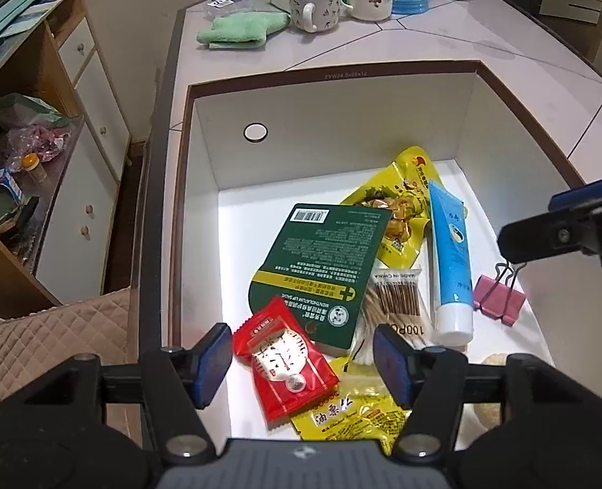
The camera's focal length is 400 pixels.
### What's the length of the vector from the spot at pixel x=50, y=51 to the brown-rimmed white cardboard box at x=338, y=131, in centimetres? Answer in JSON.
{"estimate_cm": 97.4}

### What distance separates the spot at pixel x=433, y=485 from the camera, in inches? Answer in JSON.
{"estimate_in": 2.0}

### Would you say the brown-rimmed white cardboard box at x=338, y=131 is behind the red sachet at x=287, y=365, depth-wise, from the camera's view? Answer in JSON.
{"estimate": true}

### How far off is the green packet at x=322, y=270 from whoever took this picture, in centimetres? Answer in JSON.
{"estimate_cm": 28.8}

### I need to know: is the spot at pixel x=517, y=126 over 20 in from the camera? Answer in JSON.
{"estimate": false}

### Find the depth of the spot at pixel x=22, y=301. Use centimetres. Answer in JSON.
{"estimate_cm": 71.6}

